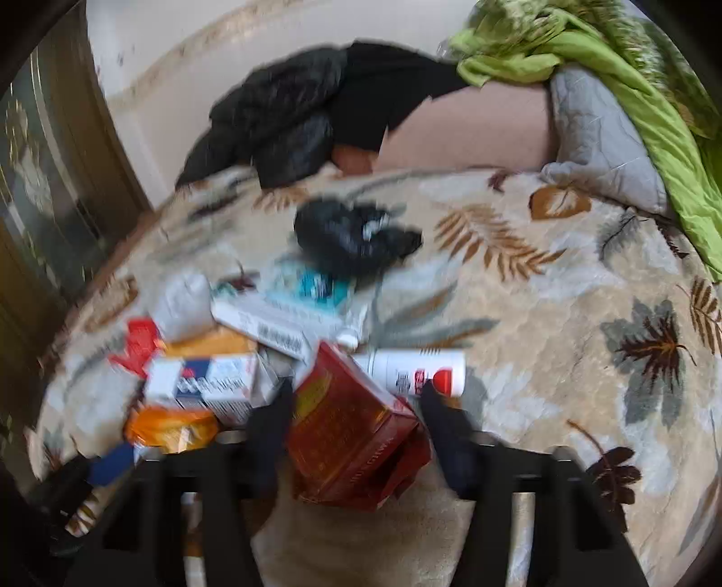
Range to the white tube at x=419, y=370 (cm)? 16.4 centimetres
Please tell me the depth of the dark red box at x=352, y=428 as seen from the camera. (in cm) 11.0 centimetres
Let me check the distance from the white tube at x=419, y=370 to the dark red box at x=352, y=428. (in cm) 6.8 centimetres
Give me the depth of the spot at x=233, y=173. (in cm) 52.4 centimetres
